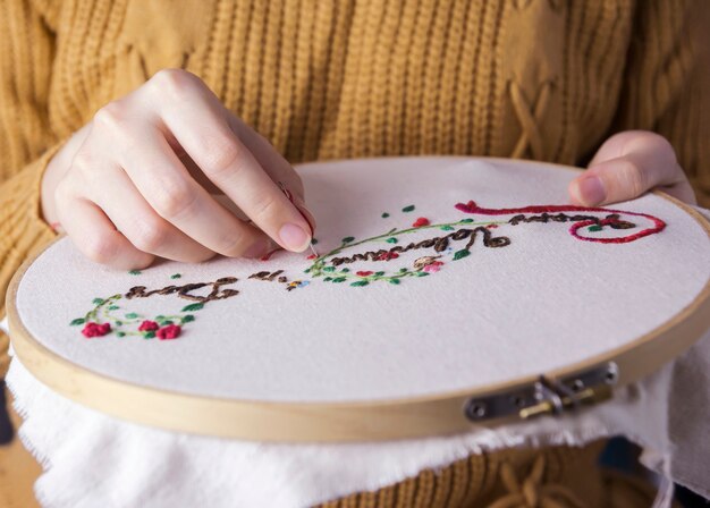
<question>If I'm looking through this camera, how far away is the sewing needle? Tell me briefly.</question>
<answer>46.6 cm, roughly.</answer>
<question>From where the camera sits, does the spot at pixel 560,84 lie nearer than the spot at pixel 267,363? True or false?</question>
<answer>false</answer>
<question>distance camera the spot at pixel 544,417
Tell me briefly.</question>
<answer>Close to 37.5 cm.</answer>
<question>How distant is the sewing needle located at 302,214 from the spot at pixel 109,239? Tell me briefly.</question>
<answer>Estimated: 7.3 cm.</answer>
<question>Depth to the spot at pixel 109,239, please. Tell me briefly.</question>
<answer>45.6 cm.</answer>
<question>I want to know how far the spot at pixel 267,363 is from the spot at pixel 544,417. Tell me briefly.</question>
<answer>Straight line: 8.8 cm.</answer>
